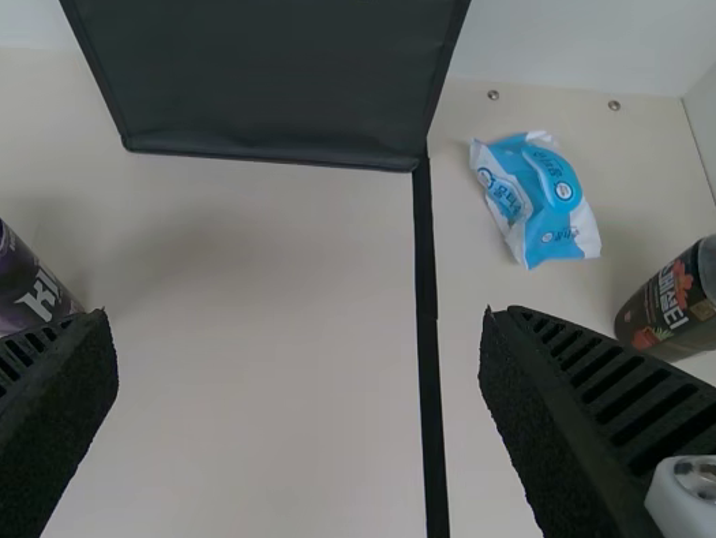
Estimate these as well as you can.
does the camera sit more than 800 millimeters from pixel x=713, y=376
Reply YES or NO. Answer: NO
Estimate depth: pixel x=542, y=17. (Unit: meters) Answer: roughly 0.547 meters
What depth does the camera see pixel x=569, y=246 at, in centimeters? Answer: roughly 49.3 centimeters
